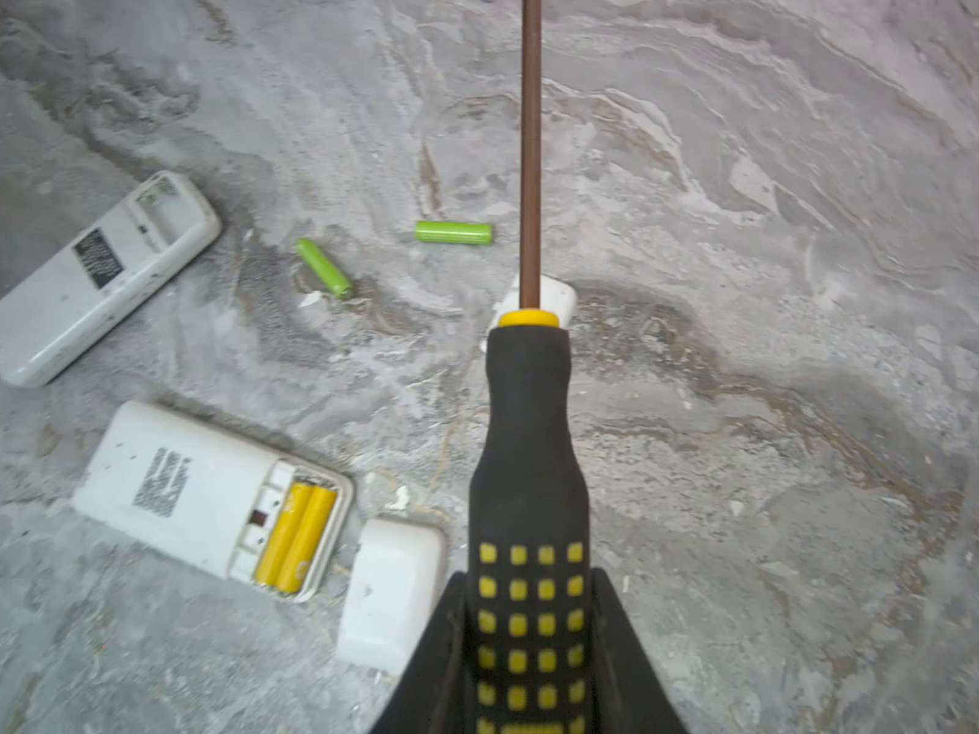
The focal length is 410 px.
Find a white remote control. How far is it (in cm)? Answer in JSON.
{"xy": [61, 309], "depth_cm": 22.5}
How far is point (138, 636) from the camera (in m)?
0.19
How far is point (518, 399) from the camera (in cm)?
8.2
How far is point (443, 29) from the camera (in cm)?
28.1
